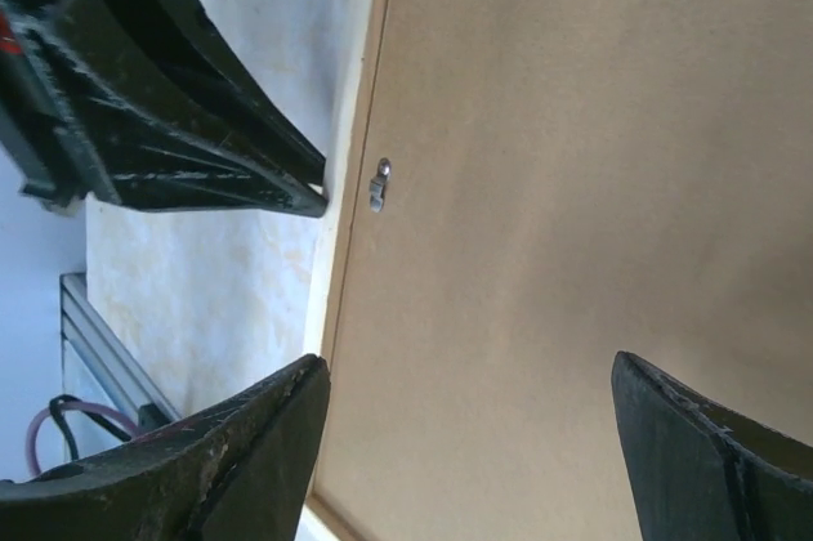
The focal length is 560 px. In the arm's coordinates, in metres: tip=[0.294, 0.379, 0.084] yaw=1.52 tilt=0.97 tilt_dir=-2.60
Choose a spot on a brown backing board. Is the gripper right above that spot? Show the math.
Brown backing board: at (710, 187)
Going straight down, the gripper lands at: (579, 332)
Gap right in the image ≈ 0.043 m
Gap up in the image ≈ 0.048 m
Image right, in the arm's axes = (cos(yaw), sin(yaw)) = (cos(1.52), sin(1.52)) = (0.051, 0.999)
Image up, in the arm's axes = (-sin(yaw), cos(yaw)) = (-0.999, 0.051)
Move = gap right * image right + gap up * image up = 0.043 * (0.051, 0.999) + 0.048 * (-0.999, 0.051) = (-0.046, 0.045) m
Target = tip + move = (0.294, 0.379) + (-0.046, 0.045) = (0.248, 0.424) m
Length of the move = sqrt((-0.046)^2 + 0.045^2) = 0.064 m
Lined up (within 0.02 m)? 0.064 >= 0.02, so no
